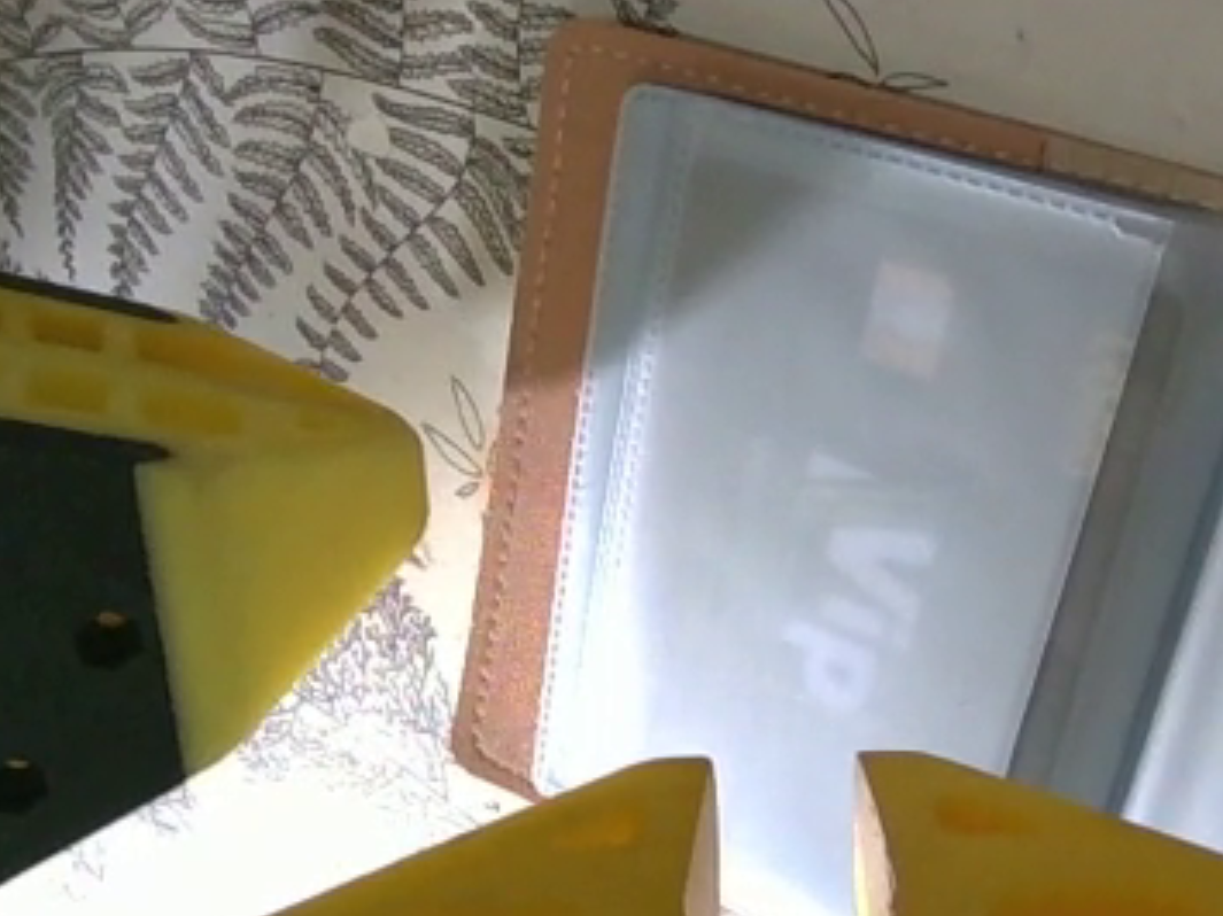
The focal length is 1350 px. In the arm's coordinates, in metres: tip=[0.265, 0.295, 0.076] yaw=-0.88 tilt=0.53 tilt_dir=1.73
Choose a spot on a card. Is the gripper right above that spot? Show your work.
Card: pixel (859, 594)
Spot straight below the gripper: (1007, 574)
Offset right in the picture ≈ -0.017 m
Offset up in the picture ≈ -0.004 m
Picture right, in the arm's axes = (cos(yaw), sin(yaw)) = (cos(-0.88), sin(-0.88)) = (0.637, -0.771)
Picture up, in the arm's axes = (-sin(yaw), cos(yaw)) = (0.771, 0.637)
Move = offset right · picture right + offset up · picture up = -0.017 · (0.637, -0.771) + (-0.004) · (0.771, 0.637) = (-0.014, 0.011) m
Goal = tip + move = (0.265, 0.295) + (-0.014, 0.011) = (0.251, 0.306) m
Length of the move = √((-0.014)² + 0.011²) = 0.018 m
Lined up (within 0.02 m)? 0.018 < 0.02, so yes
